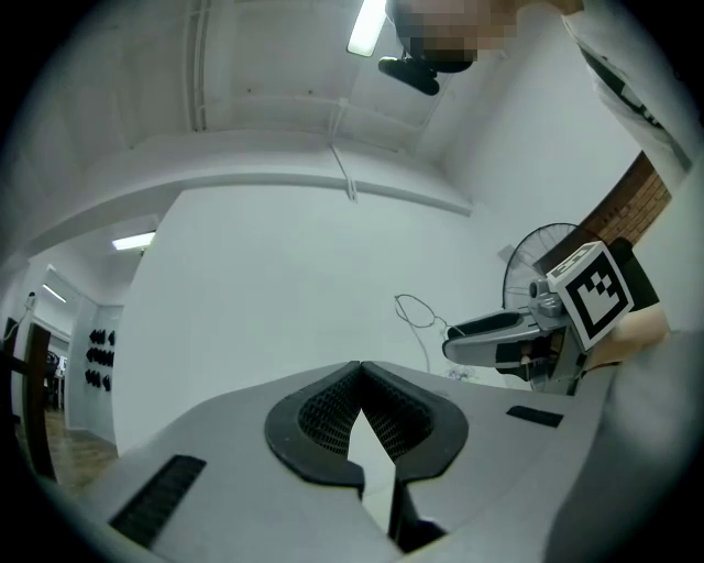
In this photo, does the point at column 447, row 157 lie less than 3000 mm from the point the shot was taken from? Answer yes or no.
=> yes
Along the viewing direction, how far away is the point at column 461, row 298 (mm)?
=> about 728 mm
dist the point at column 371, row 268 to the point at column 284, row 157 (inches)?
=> about 38.5 in
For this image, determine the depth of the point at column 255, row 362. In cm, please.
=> about 38.1 cm
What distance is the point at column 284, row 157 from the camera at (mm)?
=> about 919 mm
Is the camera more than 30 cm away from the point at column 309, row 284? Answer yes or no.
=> yes
